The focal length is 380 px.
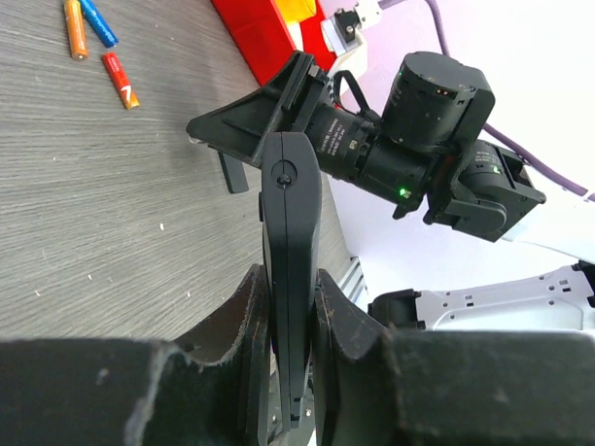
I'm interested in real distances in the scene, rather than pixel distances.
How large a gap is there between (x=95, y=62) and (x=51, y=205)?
12.6 centimetres

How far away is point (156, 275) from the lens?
0.971 feet

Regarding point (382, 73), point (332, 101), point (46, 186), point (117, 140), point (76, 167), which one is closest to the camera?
point (46, 186)

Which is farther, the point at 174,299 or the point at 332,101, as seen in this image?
the point at 332,101

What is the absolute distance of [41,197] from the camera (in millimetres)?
226

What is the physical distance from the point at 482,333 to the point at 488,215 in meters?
0.30

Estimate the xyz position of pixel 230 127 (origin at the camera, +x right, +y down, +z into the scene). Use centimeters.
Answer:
(-5.7, -8.1, 32.7)

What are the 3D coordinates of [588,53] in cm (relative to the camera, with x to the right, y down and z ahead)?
(49.9, -28.9, 64.7)

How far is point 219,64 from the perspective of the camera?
468mm

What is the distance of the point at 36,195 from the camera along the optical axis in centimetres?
22.4

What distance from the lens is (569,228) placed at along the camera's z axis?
0.33 m

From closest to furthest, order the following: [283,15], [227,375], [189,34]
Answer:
[227,375] → [189,34] → [283,15]

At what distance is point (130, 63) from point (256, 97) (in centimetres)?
11.1

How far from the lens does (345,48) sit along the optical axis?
0.33 metres

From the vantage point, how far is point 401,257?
83.5cm

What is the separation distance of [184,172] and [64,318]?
0.568 ft

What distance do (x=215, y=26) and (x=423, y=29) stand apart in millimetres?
439

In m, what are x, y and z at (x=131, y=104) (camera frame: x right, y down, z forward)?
(-0.131, -0.094, 0.303)

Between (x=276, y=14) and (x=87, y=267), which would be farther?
(x=276, y=14)

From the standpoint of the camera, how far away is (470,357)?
0.109 feet

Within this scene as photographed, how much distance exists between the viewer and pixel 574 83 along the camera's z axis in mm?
664

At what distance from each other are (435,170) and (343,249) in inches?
19.57

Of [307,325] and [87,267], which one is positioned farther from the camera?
[87,267]
